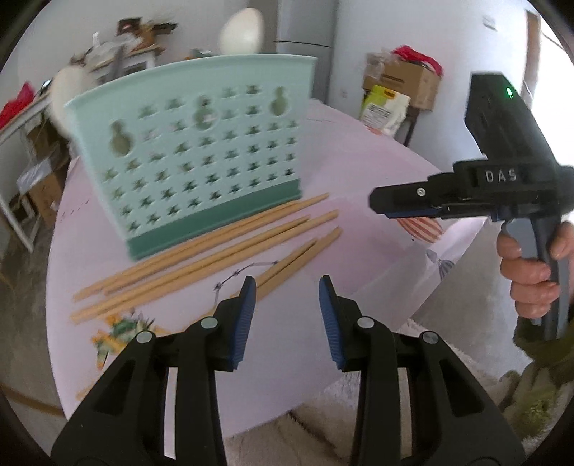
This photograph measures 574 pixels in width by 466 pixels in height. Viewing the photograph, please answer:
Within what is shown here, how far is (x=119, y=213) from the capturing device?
5.08 inches

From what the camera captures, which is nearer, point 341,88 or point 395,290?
point 395,290

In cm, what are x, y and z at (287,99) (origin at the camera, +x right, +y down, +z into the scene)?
(-0.1, -10.0, 15.1)

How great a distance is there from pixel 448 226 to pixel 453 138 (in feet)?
4.543

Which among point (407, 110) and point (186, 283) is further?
point (407, 110)

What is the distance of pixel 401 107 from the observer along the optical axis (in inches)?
40.14

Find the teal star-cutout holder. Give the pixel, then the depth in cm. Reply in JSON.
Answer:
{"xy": [193, 143], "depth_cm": 13.5}

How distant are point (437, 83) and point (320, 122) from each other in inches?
50.93

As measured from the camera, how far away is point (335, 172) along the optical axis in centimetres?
28.3

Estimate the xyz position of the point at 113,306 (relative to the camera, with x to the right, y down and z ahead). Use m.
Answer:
(-0.140, 0.063, 0.128)

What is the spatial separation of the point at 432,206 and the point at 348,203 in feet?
0.396

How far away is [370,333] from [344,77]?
2.199 meters

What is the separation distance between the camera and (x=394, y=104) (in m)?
1.045

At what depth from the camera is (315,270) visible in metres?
0.173

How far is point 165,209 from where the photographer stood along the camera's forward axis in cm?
15.3

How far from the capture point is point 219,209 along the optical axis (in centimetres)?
18.6

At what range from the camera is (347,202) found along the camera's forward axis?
239mm

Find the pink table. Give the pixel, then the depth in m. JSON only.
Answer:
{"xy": [358, 165], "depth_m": 0.305}

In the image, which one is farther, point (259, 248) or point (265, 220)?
point (265, 220)
